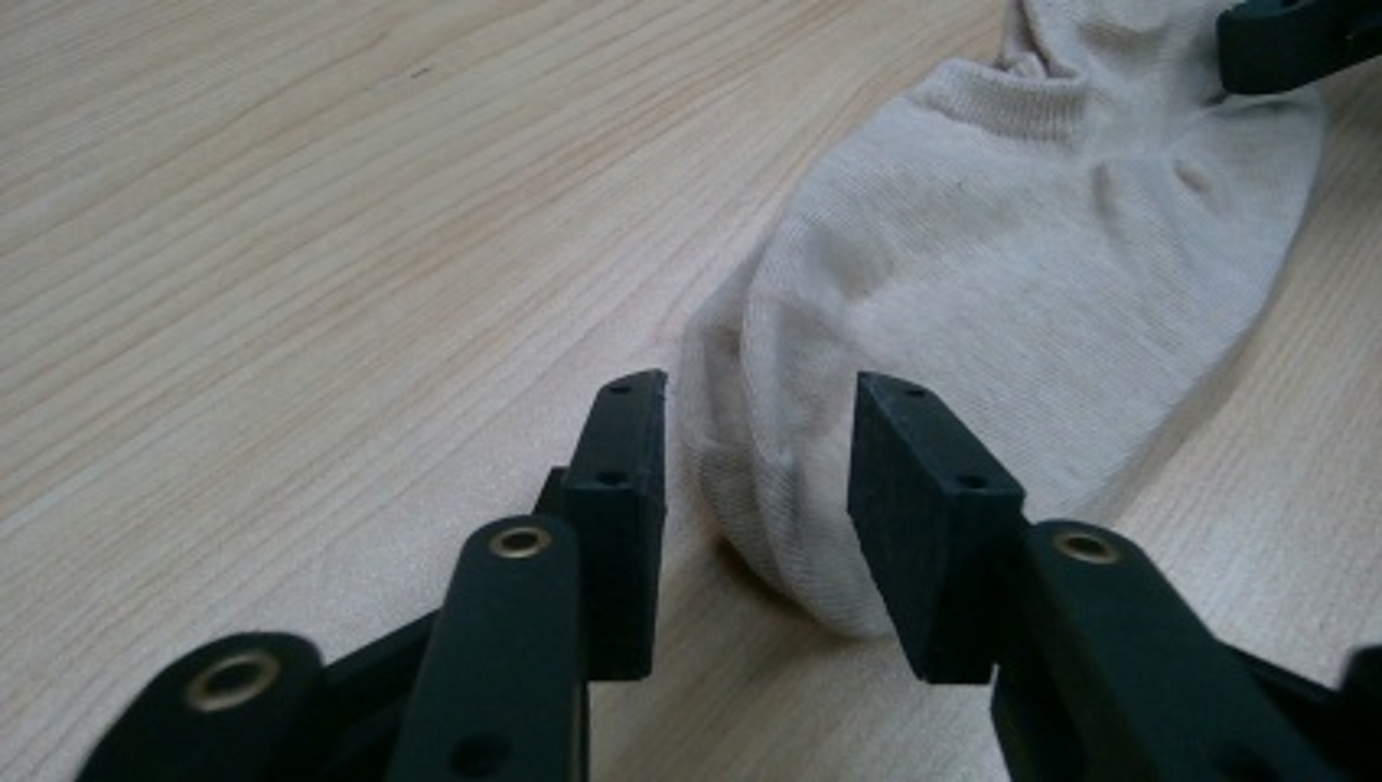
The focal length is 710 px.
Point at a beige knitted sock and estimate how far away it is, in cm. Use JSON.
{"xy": [1025, 252], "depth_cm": 14.7}
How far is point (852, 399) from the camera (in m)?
0.115
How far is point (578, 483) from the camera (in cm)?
7.4
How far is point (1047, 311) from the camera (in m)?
0.140
